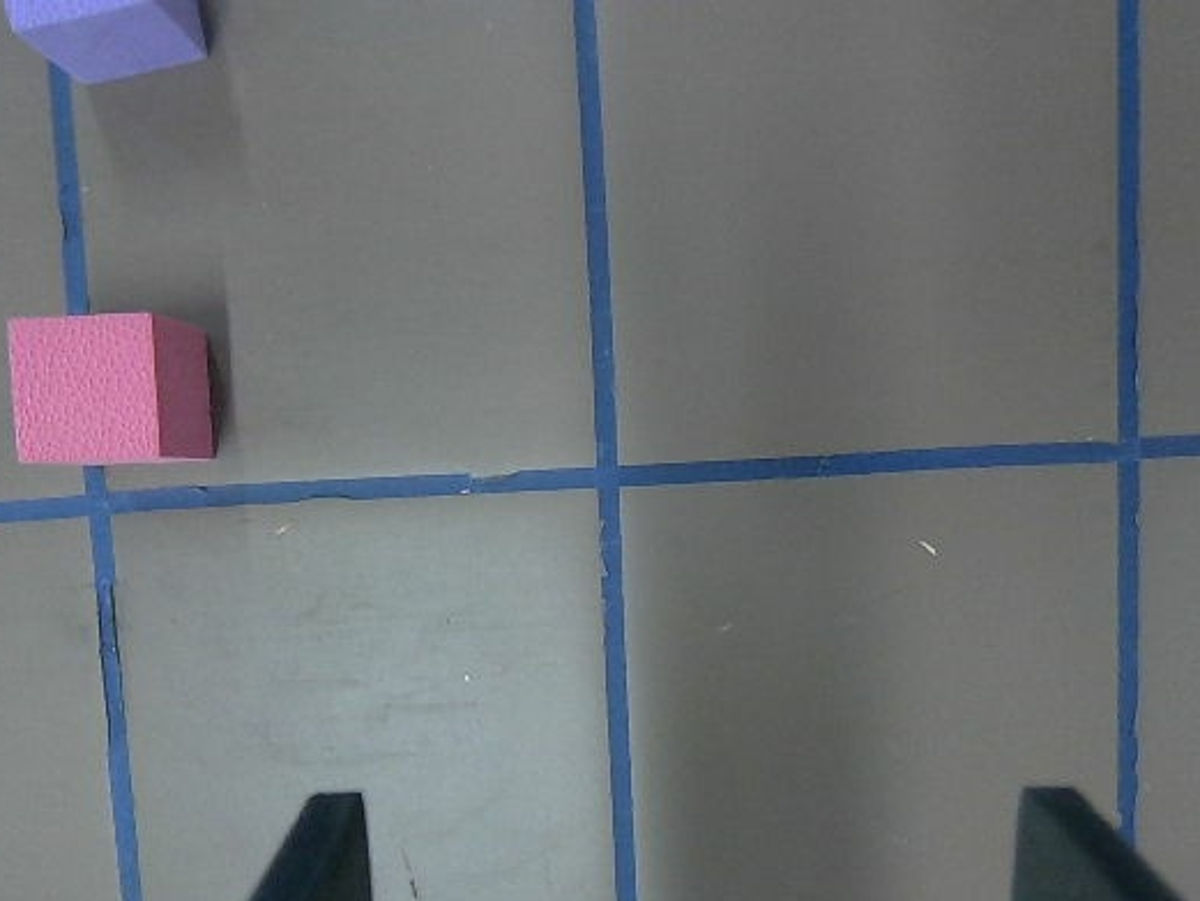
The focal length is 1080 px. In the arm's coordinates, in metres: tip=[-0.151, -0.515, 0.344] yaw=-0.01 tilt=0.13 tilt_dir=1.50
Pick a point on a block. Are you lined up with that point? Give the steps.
Block: at (111, 390)
Going straight down, the gripper lands at: (650, 580)
Offset right in the image ≈ -0.219 m
Offset up in the image ≈ 0.087 m
Image right, in the arm's axes = (cos(yaw), sin(yaw)) = (cos(-0.01), sin(-0.01)) = (1.000, -0.010)
Image up, in the arm's axes = (-sin(yaw), cos(yaw)) = (0.010, 1.000)
Move = offset right · image right + offset up · image up = -0.219 · (1.000, -0.010) + 0.087 · (0.010, 1.000) = (-0.218, 0.089) m
Target = tip + move = (-0.151, -0.515) + (-0.218, 0.089) = (-0.369, -0.426) m
Distance to move = √((-0.218)² + 0.089²) = 0.235 m
Lined up (within 0.02 m)? 0.235 ≥ 0.02, so no
